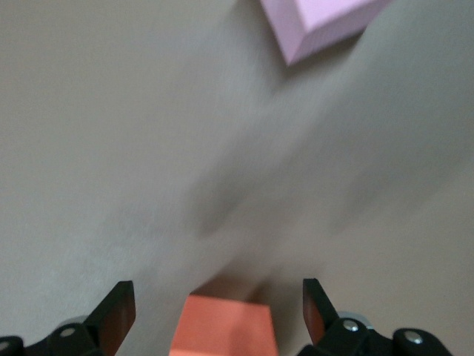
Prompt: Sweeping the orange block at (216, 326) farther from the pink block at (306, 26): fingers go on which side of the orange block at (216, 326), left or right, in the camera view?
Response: Right.

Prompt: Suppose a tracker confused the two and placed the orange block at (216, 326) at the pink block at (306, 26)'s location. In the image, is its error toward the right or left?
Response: Right.

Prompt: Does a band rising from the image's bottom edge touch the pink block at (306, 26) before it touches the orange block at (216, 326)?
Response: No.

